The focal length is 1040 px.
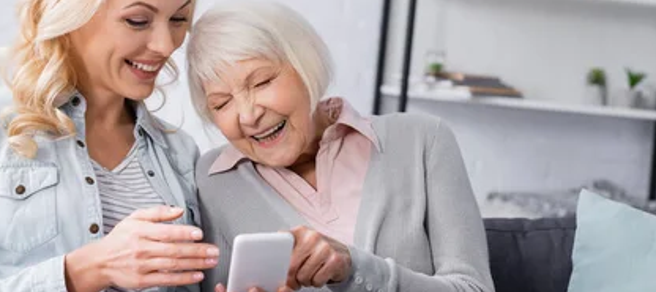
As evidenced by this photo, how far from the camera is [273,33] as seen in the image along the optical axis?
1.79 metres

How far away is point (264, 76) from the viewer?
70.4 inches

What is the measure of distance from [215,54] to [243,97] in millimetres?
88

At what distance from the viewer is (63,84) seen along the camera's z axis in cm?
170

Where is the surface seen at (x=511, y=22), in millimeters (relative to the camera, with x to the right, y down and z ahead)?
(662, -444, 3768)

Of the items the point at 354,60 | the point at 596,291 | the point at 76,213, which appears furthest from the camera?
the point at 354,60

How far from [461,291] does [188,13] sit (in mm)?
664

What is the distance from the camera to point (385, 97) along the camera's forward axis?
11.9 feet

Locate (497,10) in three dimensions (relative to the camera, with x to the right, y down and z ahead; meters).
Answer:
(0.61, -0.49, 3.74)

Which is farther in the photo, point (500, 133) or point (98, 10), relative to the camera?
point (500, 133)

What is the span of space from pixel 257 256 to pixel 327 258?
0.16 metres

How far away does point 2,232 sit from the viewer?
1.59 meters

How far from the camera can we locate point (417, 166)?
1866 millimetres

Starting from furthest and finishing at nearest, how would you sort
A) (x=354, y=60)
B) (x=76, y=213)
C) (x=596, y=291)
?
(x=354, y=60) → (x=596, y=291) → (x=76, y=213)

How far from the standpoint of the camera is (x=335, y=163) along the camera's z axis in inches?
73.8

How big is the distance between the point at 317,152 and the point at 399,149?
0.15 m

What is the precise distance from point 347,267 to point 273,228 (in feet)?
0.93

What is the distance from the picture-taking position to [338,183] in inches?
73.1

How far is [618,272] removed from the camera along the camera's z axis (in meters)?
1.95

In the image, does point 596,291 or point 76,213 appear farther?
point 596,291

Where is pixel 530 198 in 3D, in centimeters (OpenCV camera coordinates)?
(70, 18, 361)

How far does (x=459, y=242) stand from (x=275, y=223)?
32 cm

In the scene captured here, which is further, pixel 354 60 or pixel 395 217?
pixel 354 60
